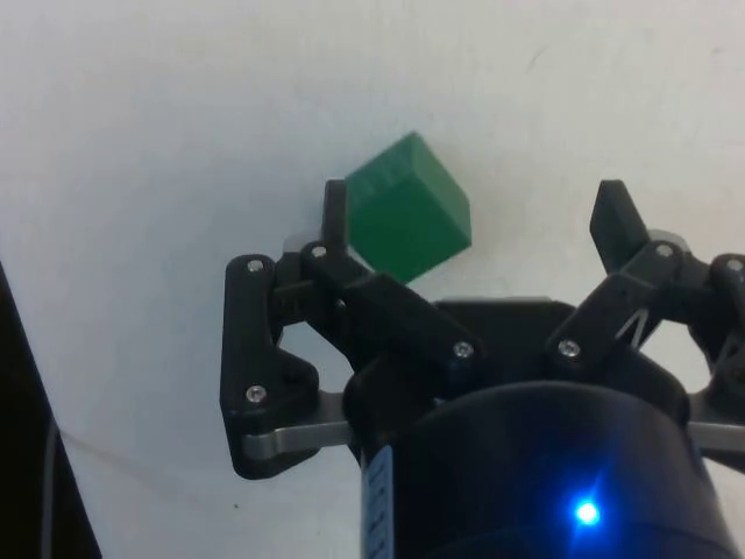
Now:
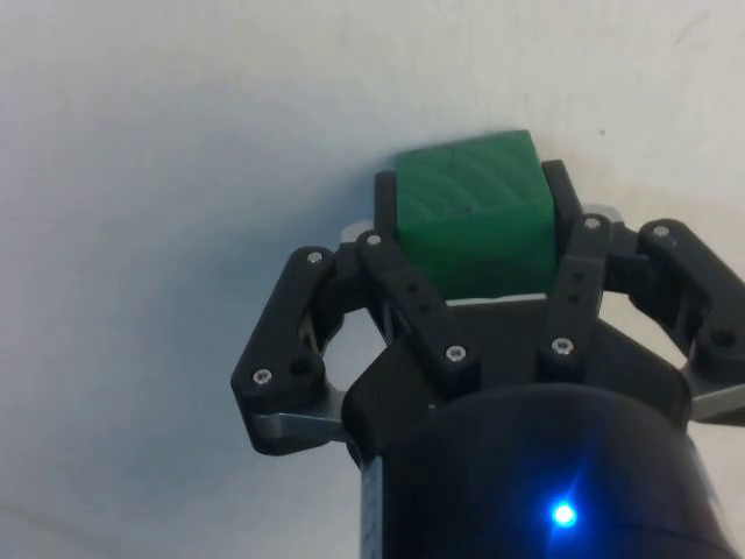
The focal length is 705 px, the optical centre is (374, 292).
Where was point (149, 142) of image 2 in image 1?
[172, 164]
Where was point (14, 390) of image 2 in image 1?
[93, 360]
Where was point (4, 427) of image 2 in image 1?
[86, 392]
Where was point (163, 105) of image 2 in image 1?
[179, 137]
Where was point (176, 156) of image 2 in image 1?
[192, 173]
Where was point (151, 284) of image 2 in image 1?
[184, 270]
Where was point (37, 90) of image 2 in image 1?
[95, 134]
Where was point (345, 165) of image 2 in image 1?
[310, 170]
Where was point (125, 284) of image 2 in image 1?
[165, 271]
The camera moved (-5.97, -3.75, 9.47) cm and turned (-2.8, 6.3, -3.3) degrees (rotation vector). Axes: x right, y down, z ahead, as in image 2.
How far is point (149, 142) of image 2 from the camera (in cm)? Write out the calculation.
In image 1: (172, 164)
Lens distortion: small
Corrected for the turn = (172, 164) rotated by (2.8, -6.3, 3.3) degrees = (92, 108)
Shift in x = 92 − 149 = -57 px
Pixels from centre = 92 − 374 = -282 px
Depth = (focal length × move right − pixels from centre × move ahead) / shift = (705 × (-5.97) − (-282) × 9.47) / (-57) = (-4208.85 − (-2670.54)) / (-57) = -1538.31 / (-57) = 27.0 cm
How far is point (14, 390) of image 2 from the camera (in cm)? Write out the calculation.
In image 1: (93, 360)
Lens distortion: small
Corrected for the turn = (93, 360) rotated by (2.8, -6.3, 3.3) degrees = (-3, 309)
Shift in y = 309 − 390 = -81 px
Pixels from centre = 309 − 292 = 17 px
Depth = (focal length × move down − pixels from centre × move ahead) / shift = (705 × (-3.75) − 17 × 9.47) / (-81) = (-2643.75 − 160.99) / (-81) = -2804.74 / (-81) = 34.6 cm
